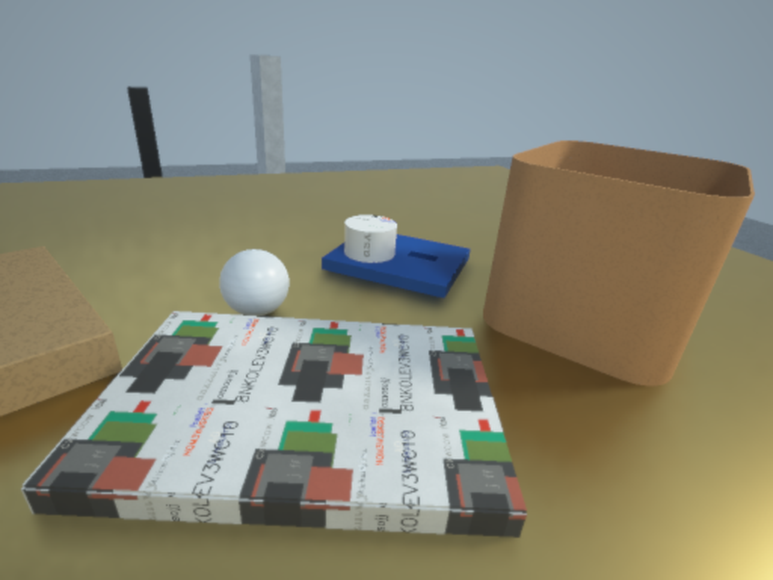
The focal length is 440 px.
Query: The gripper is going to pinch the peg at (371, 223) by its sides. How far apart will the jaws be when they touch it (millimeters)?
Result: about 42 millimeters
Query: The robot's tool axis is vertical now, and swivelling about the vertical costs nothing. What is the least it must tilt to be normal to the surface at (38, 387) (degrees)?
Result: about 90 deg
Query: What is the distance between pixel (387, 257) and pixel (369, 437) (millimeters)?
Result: about 194 millimeters
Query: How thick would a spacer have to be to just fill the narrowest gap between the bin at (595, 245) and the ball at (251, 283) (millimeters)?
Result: about 132 millimeters
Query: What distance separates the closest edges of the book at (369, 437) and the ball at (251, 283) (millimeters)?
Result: about 8 millimeters
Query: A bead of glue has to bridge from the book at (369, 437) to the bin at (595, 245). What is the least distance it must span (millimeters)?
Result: about 32 millimeters
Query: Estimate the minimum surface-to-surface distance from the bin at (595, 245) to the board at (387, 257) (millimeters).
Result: about 31 millimeters
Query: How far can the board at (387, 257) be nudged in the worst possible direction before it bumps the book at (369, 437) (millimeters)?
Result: about 63 millimeters
